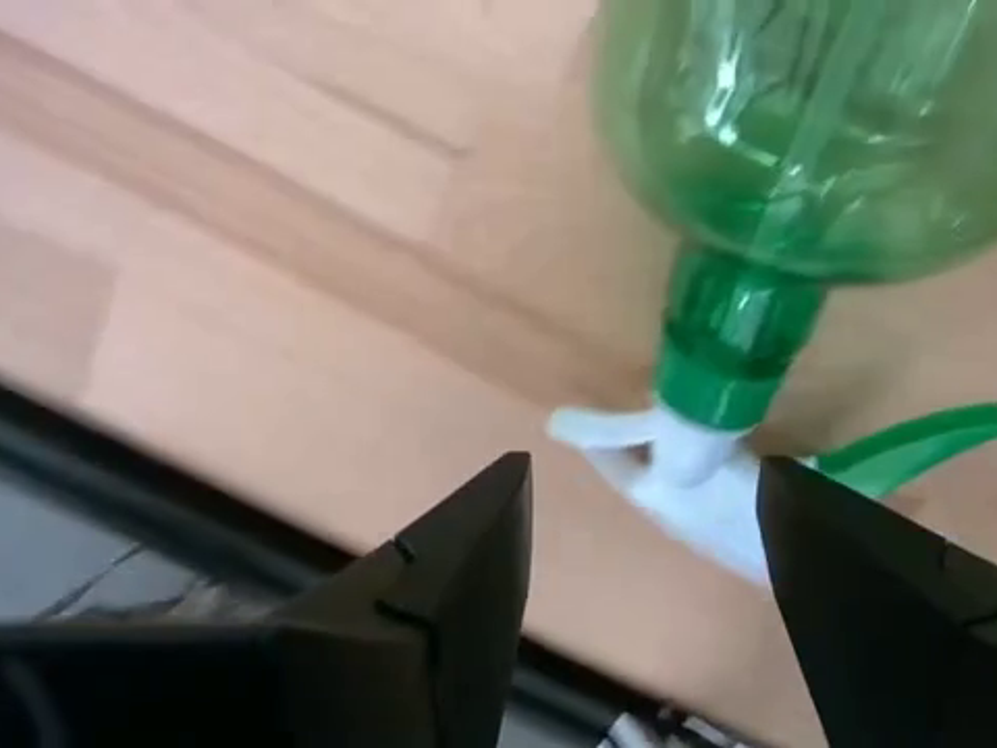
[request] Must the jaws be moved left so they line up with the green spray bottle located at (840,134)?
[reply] no
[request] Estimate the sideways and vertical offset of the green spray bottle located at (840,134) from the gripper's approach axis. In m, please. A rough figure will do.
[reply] 0.04 m to the right; 0.05 m up
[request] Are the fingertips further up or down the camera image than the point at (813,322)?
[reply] down
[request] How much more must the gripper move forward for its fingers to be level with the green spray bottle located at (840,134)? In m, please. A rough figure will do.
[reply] ~0.04 m
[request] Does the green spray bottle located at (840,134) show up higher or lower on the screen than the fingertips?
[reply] higher
